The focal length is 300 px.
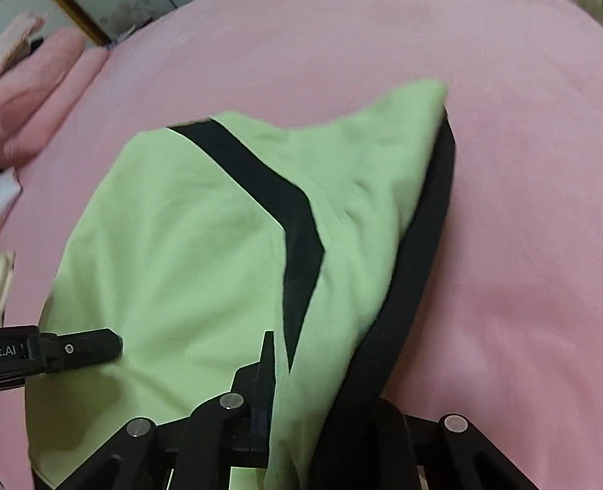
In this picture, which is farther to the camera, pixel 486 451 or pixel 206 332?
pixel 206 332

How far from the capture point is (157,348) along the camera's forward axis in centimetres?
17.8

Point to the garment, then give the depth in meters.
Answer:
(181, 250), 0.197 meters

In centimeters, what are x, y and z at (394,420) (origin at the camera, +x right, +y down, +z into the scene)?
(2.9, 5.2, 7.7)

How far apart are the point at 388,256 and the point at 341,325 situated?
0.097 feet

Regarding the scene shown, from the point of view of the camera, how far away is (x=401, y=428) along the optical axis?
72 mm

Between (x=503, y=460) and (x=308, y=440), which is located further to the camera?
(x=308, y=440)

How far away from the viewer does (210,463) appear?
0.058m

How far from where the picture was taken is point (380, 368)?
90mm

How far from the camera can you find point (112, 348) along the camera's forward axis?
0.579 feet

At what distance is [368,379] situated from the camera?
0.088m

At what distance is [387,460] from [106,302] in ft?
0.724

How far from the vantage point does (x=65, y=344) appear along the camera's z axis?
14.8cm

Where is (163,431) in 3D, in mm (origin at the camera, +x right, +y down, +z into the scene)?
(-42, 57, 73)

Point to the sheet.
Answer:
(526, 176)

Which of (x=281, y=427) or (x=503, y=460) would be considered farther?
(x=281, y=427)

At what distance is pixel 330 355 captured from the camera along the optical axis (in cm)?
9.0

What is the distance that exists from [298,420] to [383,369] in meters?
0.032
